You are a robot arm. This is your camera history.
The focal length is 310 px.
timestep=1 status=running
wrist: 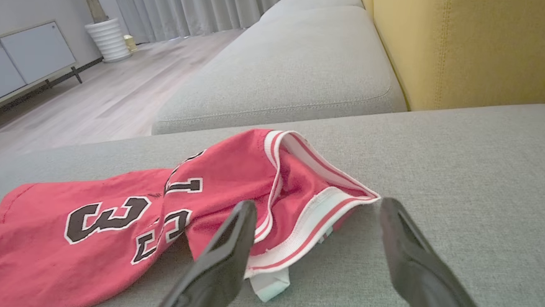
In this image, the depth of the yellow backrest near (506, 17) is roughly 16 inches.
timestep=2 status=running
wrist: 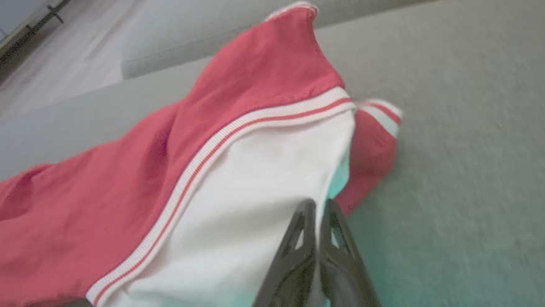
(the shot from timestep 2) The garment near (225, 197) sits 5 inches from the camera.
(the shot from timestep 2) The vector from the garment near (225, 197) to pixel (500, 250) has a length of 5 inches.
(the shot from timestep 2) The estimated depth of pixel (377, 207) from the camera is 6 inches.
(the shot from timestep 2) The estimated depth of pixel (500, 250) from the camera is 5 inches.
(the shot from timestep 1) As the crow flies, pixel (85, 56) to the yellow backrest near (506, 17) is 150 inches.
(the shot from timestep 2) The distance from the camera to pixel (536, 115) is 6 inches.
